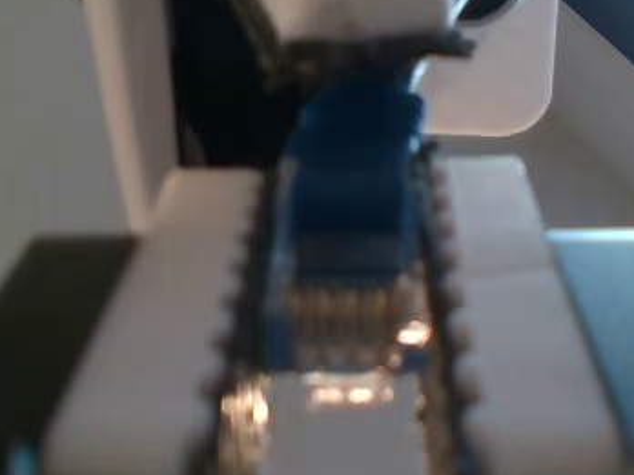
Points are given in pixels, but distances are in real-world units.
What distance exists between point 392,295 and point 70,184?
8.042ft

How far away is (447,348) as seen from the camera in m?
0.08

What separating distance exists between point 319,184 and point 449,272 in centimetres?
2.2

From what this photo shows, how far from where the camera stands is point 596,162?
2.68 m

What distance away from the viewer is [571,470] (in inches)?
2.71

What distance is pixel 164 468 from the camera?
0.07 metres

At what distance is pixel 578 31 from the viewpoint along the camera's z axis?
247.4cm

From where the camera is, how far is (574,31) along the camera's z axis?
2.48 meters

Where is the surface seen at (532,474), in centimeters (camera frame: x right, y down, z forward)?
(1.3, 1.5, 6.9)

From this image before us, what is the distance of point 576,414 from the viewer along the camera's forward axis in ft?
0.24

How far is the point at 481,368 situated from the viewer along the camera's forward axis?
78 millimetres

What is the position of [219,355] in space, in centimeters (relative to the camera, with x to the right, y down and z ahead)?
(-0.7, 0.9, 8.2)

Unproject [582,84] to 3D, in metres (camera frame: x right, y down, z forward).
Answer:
(0.619, -0.357, 2.559)

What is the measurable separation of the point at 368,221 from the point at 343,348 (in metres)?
0.01

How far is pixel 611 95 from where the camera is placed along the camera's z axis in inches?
99.11
